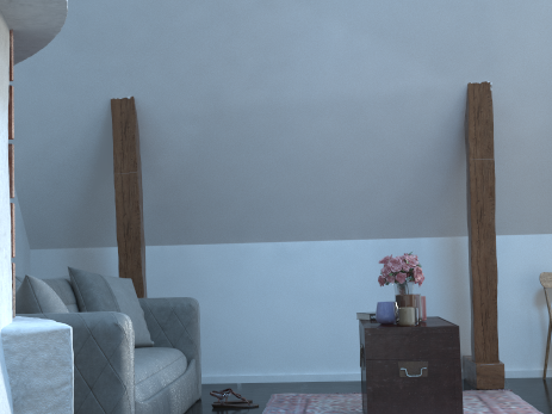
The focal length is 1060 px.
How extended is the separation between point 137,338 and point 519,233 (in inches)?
109

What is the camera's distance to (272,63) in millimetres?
6449

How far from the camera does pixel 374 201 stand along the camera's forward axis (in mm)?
7071

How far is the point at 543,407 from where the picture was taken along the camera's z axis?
568 centimetres

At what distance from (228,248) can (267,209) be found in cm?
43

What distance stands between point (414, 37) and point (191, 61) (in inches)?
53.4

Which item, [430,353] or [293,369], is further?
[293,369]

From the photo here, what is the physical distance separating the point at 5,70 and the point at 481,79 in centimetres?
448

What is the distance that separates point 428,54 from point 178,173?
5.94ft

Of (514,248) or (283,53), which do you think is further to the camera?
(514,248)

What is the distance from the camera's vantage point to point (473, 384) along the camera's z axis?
264 inches

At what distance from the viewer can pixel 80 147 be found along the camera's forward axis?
270 inches

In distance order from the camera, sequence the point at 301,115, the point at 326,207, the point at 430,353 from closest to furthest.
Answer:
the point at 430,353
the point at 301,115
the point at 326,207

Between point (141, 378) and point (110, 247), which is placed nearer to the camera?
point (141, 378)

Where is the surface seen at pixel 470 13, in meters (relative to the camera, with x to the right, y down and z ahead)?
(1.14, -1.14, 6.22)

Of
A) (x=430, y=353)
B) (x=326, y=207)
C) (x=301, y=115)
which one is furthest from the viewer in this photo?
(x=326, y=207)

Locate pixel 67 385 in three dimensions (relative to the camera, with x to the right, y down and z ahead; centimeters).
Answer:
(-45, 38, 228)

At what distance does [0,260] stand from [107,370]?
6.08 ft

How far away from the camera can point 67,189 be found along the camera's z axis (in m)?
7.06

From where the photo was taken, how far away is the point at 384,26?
20.6 ft

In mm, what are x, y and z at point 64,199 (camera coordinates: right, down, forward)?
(-1430, -49, 7116)

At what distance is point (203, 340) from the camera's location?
287 inches

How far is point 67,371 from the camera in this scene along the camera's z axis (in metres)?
2.28
